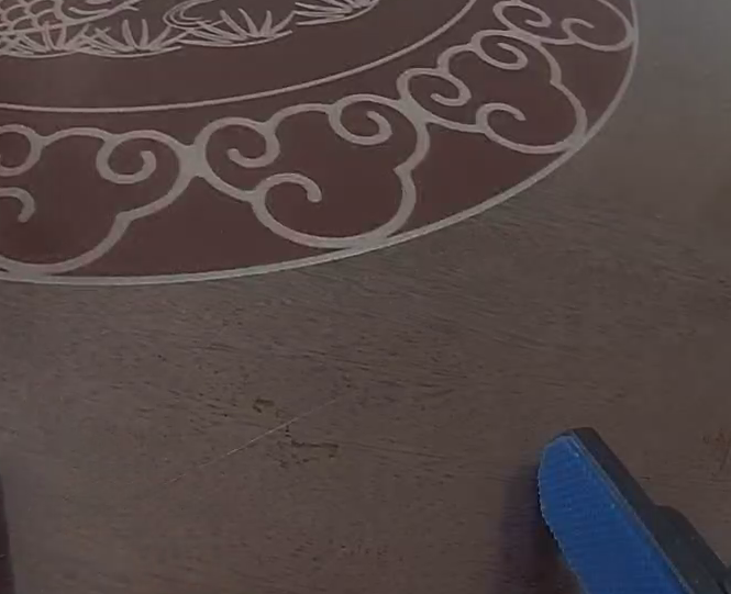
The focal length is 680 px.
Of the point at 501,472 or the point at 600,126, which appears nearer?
the point at 501,472

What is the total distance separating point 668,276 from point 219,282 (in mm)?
105

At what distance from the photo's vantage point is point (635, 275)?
0.152 m

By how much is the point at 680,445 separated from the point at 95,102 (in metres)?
0.160

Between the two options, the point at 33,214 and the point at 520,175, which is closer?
the point at 33,214

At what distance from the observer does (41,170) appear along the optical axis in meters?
0.144

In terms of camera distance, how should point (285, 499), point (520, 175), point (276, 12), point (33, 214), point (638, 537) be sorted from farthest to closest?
point (276, 12)
point (520, 175)
point (33, 214)
point (285, 499)
point (638, 537)

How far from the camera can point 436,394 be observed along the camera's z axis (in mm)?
129

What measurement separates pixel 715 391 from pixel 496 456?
0.057 m

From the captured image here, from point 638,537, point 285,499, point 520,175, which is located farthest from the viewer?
point 520,175

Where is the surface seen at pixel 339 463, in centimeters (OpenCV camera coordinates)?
(-0.4, 3.0, 11.9)

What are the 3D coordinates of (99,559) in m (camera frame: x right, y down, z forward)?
(-0.043, 0.046, 0.103)

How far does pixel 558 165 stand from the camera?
0.547 feet

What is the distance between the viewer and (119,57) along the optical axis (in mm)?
167

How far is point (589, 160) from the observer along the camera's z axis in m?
0.169

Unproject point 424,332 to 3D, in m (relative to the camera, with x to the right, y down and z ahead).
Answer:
(0.012, 0.007, 0.136)

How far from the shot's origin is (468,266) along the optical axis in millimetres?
146

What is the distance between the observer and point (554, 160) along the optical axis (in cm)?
16.7

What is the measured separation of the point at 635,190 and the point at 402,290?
2.89 inches

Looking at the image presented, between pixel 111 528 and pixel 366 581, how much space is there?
1.75 inches

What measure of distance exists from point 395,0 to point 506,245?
0.308ft

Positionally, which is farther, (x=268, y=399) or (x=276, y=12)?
(x=276, y=12)

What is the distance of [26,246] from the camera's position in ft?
0.435
